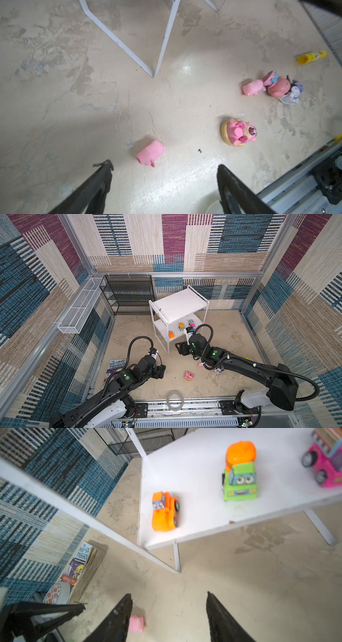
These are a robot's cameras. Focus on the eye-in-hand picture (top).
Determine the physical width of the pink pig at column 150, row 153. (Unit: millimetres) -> Roughly 28 millimetres
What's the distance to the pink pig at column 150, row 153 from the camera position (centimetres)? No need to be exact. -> Roughly 19 centimetres
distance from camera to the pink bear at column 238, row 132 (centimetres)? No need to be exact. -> Roughly 23 centimetres
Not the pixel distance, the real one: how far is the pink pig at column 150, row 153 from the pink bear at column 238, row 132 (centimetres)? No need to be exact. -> Roughly 17 centimetres
